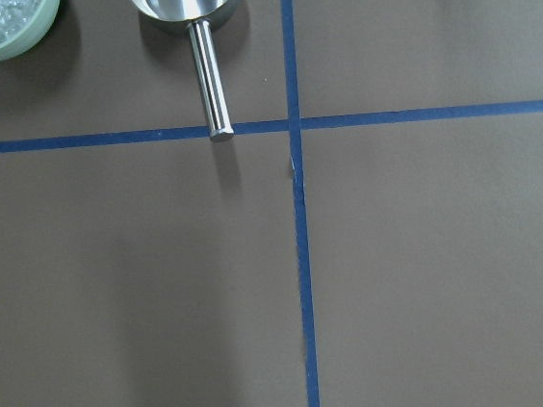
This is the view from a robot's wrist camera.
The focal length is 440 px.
Q1. camera to pixel (x=170, y=278) distance pls
A1. Pixel (x=170, y=278) sits about 15.1 inches away.

Q2. depth of pixel (x=349, y=246)
A2. About 15.0 inches.

Q3. How far is pixel (x=170, y=278) located from pixel (x=485, y=244)?
A3. Straight line: 10.7 inches.

Q4. Where along the depth axis is pixel (x=270, y=235), counting from the camera?
A4. Approximately 15.1 inches.

Q5. what depth is pixel (x=485, y=244) at
A5. I'd estimate 15.0 inches.

